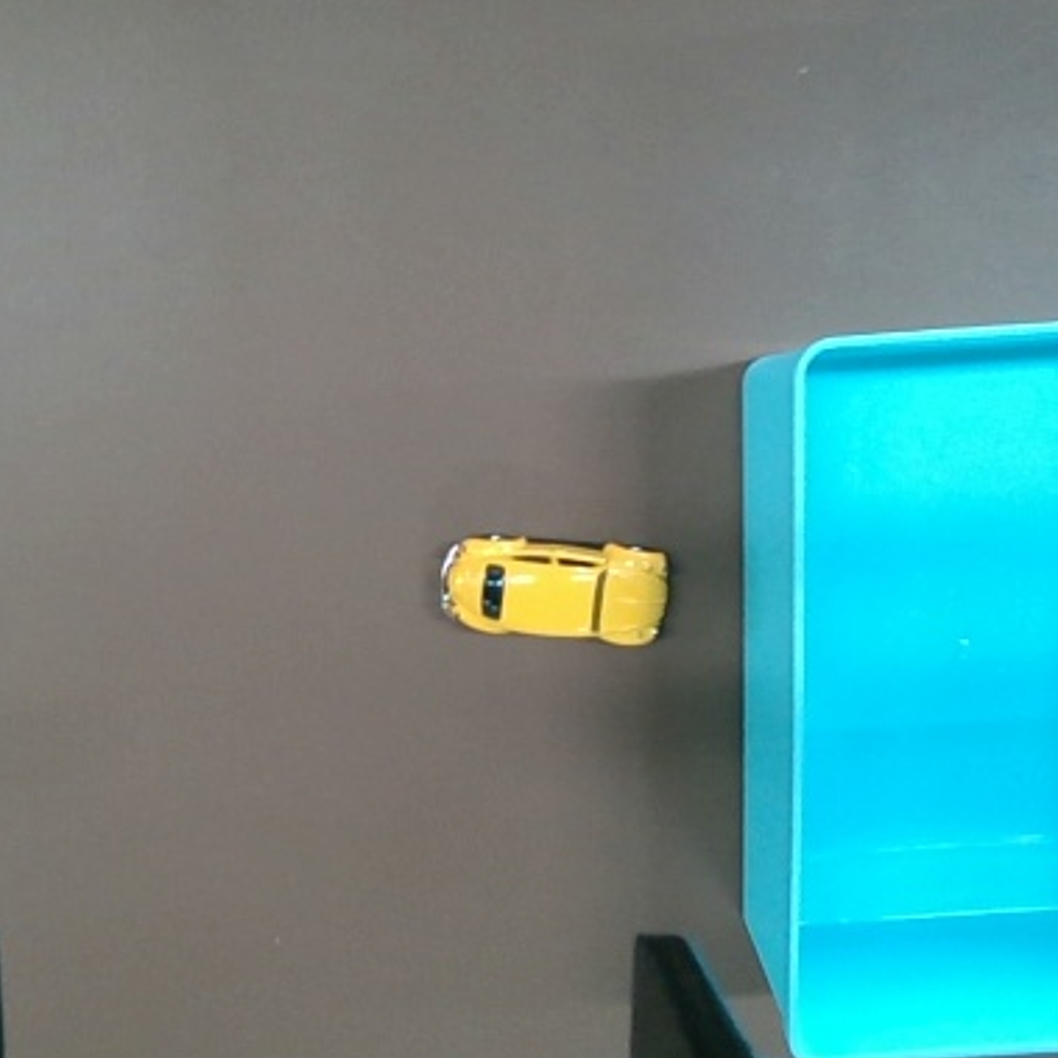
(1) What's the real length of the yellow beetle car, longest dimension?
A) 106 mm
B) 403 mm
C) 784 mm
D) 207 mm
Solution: A)
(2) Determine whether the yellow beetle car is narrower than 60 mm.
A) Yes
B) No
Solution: A)
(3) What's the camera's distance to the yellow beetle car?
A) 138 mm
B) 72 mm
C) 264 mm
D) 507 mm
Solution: D)
